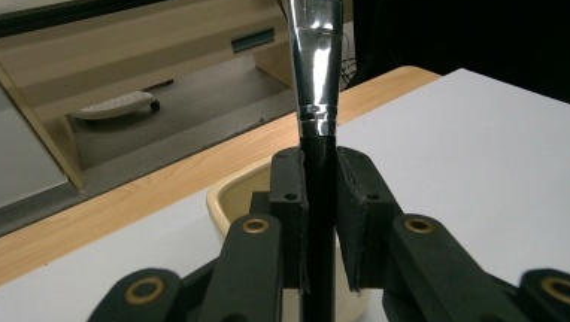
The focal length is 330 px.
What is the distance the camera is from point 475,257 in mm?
259

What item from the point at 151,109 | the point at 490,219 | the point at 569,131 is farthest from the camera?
the point at 151,109

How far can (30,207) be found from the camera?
1.256 metres

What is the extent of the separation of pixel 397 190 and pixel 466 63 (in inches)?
44.16

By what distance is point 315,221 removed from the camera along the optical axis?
95 millimetres

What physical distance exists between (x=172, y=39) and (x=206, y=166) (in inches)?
40.66

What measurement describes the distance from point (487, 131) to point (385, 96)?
0.537 feet

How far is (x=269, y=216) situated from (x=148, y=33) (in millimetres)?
1335

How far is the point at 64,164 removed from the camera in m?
1.272

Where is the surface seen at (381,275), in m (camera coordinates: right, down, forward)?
(0.023, 0.027, 0.078)

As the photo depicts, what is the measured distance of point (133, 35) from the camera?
118.2 cm

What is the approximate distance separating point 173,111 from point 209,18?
0.684 m

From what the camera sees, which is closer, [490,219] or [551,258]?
[551,258]

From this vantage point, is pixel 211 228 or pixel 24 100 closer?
pixel 211 228

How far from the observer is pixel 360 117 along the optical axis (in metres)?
0.431

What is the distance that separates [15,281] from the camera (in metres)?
0.287

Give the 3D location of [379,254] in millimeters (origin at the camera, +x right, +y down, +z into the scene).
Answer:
(23, 22, 77)

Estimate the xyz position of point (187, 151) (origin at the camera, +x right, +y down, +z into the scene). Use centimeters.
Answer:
(-45.3, -4.6, 150.2)

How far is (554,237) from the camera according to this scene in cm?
26.4

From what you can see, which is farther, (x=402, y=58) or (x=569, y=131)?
(x=402, y=58)

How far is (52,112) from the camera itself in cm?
117.8

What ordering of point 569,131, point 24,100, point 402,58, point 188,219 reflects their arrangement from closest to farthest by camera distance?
point 188,219 < point 569,131 < point 24,100 < point 402,58

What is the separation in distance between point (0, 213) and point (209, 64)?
996 millimetres
